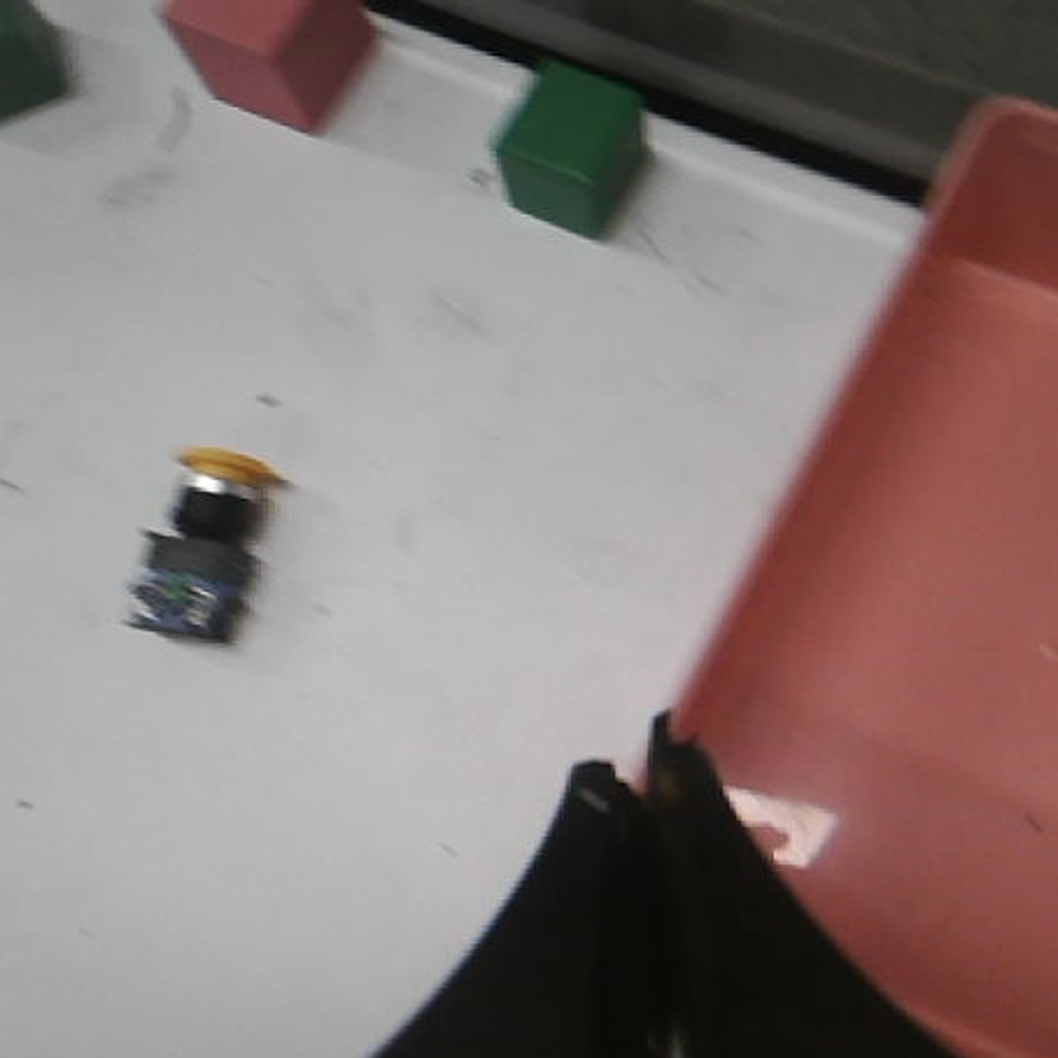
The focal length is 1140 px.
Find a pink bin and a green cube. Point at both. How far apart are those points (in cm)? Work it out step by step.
Pink bin: pixel (1045, 642), depth ~ 45.0 cm
Green cube: pixel (569, 150), depth ~ 47.6 cm
Difference across the image ~ 27.4 cm
Depth difference = 47.6 - 45.0 = 2.6 cm
Straight-line distance = sqrt(difference across the image**2 + depth difference**2) = sqrt(27.4**2 + 2.6**2) = 27.5 cm
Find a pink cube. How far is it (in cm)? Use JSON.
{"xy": [280, 59], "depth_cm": 49.6}
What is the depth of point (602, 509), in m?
0.482
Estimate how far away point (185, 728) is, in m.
0.470
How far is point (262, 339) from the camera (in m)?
0.518
